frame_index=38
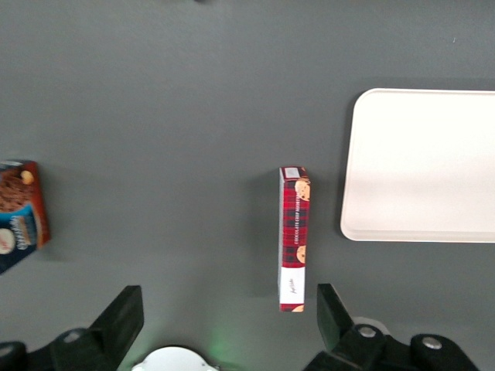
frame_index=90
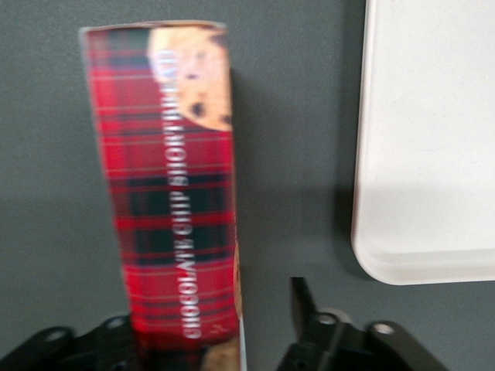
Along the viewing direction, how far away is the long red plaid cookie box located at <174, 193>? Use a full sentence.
From where the picture was taken, the long red plaid cookie box located at <174, 193> is about 9.3 cm away.
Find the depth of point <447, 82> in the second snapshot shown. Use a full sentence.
Measured from the camera, point <447, 82> in the second snapshot shown is 18.0 cm away.
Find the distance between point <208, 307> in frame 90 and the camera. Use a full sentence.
The estimated depth of point <208, 307> in frame 90 from the camera is 10.3 cm.
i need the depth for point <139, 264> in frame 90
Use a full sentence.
The distance from the camera to point <139, 264> in frame 90 is 9.8 cm.
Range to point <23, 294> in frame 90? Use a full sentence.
The z-distance from the camera to point <23, 294> in frame 90 is 19.0 cm.
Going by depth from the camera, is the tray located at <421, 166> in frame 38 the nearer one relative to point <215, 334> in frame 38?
Yes.
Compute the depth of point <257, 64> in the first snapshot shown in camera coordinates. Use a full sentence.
Point <257, 64> in the first snapshot shown is at a depth of 47.1 cm.
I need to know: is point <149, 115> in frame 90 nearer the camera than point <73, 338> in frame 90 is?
Yes.
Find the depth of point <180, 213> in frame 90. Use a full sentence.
The range from the camera to point <180, 213> in frame 90 is 9.5 cm.
